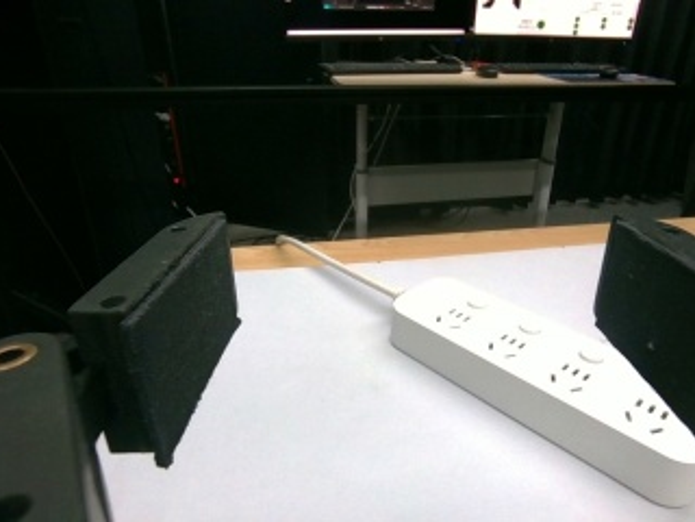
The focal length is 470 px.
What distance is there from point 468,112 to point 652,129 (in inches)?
44.70

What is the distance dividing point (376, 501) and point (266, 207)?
194.0 cm

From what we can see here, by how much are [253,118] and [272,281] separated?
1.661 metres

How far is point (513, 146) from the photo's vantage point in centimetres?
219.7

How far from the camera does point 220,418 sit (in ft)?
0.919

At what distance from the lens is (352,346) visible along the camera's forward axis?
34.0 centimetres

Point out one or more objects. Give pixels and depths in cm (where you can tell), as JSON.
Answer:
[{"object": "monitors", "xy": [557, 11]}, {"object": "power strip", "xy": [557, 381], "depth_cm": 25.6}]

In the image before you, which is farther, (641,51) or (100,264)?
(641,51)

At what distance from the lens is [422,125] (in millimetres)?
2182

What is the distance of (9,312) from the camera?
1193 mm

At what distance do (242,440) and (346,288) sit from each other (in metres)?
0.181

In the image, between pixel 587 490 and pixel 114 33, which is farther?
pixel 114 33

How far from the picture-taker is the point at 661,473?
212 mm

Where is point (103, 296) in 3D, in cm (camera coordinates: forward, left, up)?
(7.3, 3.7, -0.5)

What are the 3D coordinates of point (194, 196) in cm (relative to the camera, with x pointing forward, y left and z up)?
(212.8, 67.3, 28.4)

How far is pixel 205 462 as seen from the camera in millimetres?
252

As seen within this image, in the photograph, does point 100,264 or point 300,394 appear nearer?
point 300,394

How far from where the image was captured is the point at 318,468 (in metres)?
0.245
